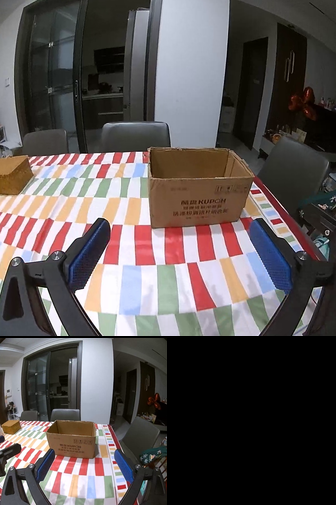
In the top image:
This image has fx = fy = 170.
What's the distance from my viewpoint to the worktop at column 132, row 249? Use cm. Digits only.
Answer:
34.2
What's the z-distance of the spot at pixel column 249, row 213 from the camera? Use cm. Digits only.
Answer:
44.7
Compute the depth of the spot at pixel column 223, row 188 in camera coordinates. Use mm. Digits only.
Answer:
347
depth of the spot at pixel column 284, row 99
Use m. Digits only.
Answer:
2.034
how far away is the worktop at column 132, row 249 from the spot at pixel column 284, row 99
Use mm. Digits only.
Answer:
2789
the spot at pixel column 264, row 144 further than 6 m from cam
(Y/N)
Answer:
N.
